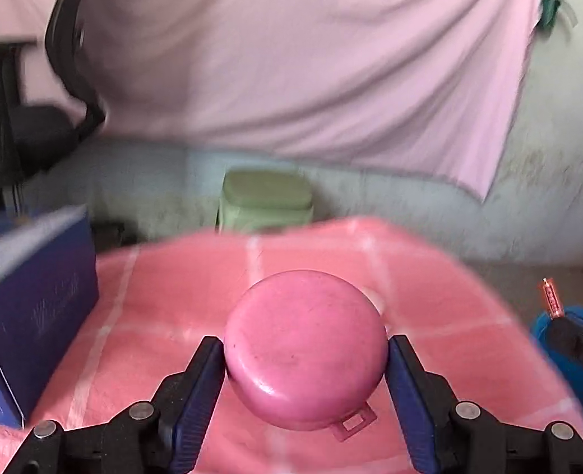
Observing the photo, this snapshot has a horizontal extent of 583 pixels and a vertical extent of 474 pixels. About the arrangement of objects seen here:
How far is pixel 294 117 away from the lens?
36.20 inches

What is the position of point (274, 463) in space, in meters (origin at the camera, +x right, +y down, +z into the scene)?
(-0.008, 0.100, 0.129)

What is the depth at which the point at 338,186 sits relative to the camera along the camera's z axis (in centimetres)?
109.9

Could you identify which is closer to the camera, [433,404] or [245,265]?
[433,404]

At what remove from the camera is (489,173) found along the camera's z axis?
1.00m

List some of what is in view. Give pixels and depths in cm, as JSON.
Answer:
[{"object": "pink lid", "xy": [304, 354], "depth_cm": 9.1}, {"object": "pink sheet", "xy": [300, 35], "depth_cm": 80.0}, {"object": "office chair", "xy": [19, 124], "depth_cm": 50.6}]

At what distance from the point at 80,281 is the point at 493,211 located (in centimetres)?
141.1

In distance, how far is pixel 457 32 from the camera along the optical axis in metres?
0.80

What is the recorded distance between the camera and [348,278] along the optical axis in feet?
0.85

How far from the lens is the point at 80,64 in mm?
732

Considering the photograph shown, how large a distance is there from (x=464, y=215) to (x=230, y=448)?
130.4 centimetres

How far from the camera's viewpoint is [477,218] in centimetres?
122.7

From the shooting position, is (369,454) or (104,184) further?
(104,184)

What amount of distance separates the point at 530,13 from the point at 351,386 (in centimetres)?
121.9

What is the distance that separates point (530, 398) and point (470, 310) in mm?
93

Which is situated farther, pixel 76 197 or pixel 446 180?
pixel 446 180

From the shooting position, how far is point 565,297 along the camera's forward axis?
122.5 centimetres

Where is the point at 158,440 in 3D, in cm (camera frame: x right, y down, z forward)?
(-3.1, 4.6, 6.5)
